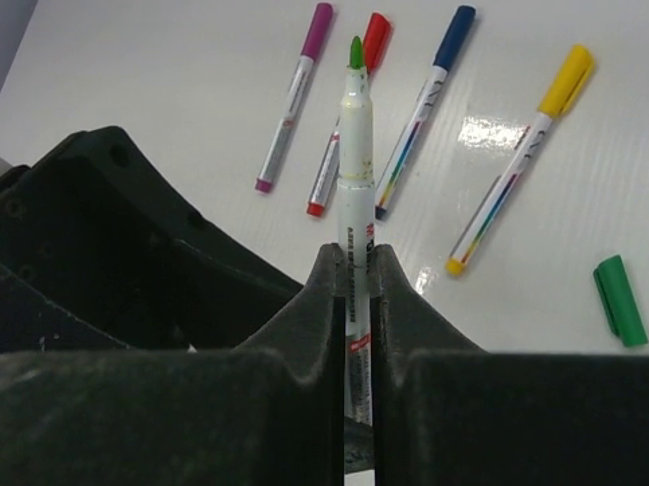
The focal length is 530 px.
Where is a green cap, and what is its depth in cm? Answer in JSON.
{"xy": [613, 283], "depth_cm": 24.7}
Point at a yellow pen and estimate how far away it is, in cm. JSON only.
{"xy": [577, 69], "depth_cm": 28.0}
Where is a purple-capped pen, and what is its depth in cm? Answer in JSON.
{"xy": [323, 15], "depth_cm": 37.3}
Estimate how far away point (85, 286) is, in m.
0.161
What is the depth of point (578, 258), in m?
0.266
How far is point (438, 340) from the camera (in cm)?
8.1
